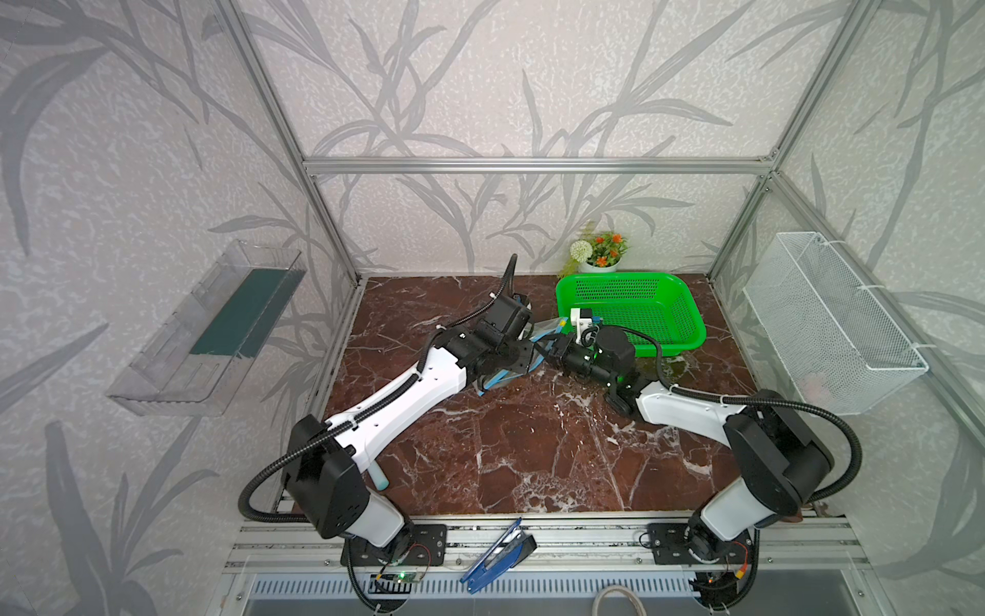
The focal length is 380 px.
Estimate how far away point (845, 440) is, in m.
0.448
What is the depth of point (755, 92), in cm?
84.8
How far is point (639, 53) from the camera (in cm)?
79.6
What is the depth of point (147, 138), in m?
0.582
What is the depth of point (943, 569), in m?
0.604
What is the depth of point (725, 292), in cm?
123.3
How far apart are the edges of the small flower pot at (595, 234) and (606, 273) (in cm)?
11.8
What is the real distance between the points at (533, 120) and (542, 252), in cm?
41.1
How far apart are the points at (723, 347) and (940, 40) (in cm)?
71.4
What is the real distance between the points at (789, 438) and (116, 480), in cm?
93.8
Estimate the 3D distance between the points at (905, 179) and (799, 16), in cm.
38.0
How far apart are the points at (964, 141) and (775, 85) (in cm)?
37.0
